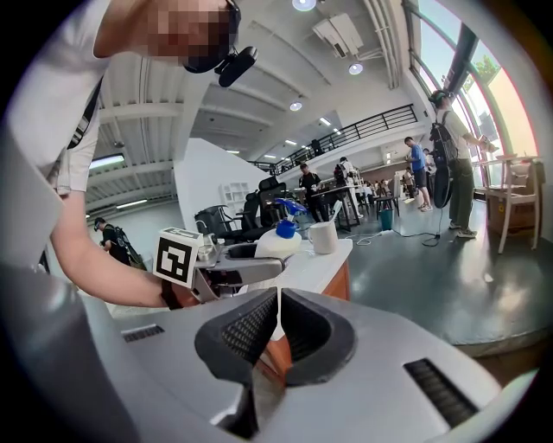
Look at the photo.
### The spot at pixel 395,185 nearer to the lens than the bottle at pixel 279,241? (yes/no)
no

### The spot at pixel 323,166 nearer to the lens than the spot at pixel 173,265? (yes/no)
no

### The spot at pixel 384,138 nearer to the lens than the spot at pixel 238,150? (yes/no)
yes

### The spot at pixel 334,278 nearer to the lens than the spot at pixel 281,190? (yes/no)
yes

